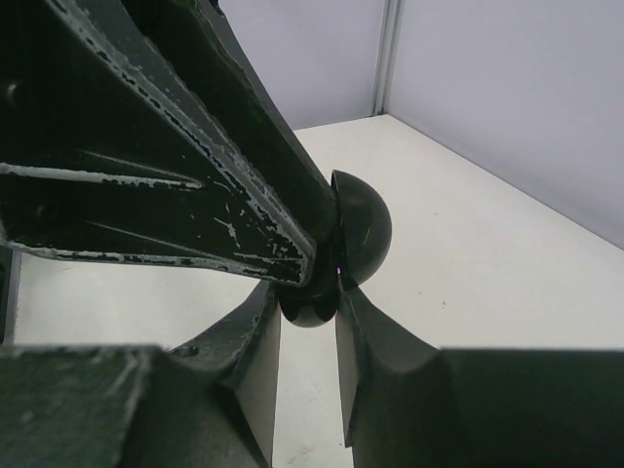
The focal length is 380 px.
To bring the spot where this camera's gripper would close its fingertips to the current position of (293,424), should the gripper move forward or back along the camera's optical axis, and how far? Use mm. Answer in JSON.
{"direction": "forward", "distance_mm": 158}

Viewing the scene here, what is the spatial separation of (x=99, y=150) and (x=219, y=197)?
0.032 meters

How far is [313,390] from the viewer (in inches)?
13.06

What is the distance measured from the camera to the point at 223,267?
106mm

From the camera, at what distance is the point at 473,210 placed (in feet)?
1.859

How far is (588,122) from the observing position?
20.71 inches

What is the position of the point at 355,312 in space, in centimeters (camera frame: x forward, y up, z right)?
(10.3, -2.1, 1.1)

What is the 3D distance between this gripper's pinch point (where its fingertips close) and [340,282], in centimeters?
3.3

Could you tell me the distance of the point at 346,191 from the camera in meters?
0.124

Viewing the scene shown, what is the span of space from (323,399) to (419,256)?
22.9cm

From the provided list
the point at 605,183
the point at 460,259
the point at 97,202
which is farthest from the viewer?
the point at 605,183

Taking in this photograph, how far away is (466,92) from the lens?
69.0 centimetres

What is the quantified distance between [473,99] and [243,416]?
74.2 cm

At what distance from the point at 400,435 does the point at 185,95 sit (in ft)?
0.264

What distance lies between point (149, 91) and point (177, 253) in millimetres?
43

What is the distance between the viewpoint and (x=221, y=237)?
0.101m

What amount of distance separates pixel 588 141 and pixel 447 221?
23.0 cm

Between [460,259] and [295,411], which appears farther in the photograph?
[460,259]

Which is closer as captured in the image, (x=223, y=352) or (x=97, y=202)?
(x=223, y=352)

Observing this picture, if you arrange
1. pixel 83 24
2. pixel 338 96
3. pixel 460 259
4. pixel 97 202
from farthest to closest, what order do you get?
pixel 338 96 → pixel 460 259 → pixel 97 202 → pixel 83 24

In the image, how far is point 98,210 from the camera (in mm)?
103

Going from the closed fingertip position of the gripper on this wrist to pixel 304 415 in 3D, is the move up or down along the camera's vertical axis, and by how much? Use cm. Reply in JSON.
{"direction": "down", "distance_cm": 13.1}

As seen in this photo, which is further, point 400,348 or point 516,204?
point 516,204

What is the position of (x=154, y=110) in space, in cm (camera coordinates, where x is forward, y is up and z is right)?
(8.5, 2.8, -3.6)

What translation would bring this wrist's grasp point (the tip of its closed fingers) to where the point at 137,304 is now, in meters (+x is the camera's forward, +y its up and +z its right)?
(0.249, -0.054, -0.184)

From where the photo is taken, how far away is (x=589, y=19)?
493 millimetres

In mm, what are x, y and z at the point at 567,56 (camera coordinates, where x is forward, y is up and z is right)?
(526, 253, 357)
